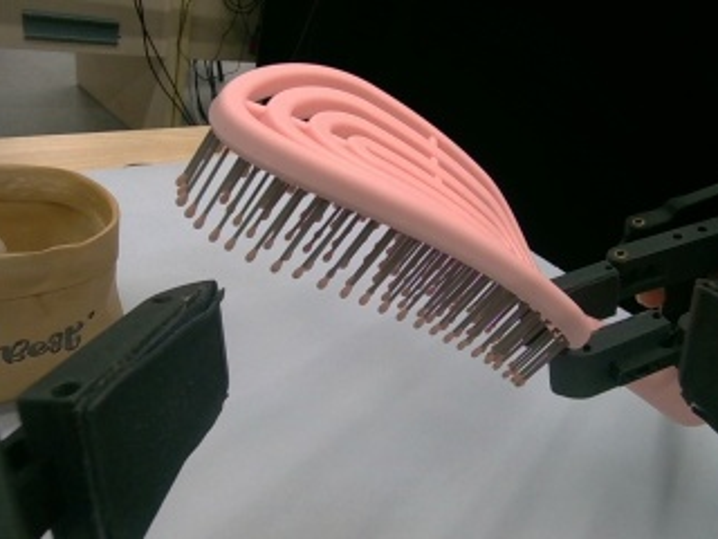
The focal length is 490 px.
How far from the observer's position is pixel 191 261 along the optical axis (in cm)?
32.4

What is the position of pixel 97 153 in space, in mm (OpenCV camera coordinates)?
(-221, -98, 434)

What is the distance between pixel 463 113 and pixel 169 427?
1293mm

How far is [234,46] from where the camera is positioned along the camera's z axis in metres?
1.59

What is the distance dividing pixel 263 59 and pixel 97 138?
3.464ft

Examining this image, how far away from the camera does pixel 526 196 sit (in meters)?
1.18

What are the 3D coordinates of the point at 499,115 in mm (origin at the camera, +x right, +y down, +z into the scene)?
(348, -380, 1176)

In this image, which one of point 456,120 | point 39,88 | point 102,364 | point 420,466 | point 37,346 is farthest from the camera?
point 39,88

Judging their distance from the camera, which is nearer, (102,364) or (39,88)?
(102,364)

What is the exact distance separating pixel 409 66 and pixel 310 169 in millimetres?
1365

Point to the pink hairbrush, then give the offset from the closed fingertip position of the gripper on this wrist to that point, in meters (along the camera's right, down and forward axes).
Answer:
[375,214], offset (-0.016, -0.019, -0.007)

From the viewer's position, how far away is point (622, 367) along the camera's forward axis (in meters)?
0.14

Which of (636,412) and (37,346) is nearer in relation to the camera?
(37,346)

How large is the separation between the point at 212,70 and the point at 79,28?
19.69 inches

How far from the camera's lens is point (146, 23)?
4.503ft

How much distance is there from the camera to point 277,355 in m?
0.28

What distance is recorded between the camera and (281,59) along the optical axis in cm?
138.4

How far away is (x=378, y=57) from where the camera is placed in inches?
55.00
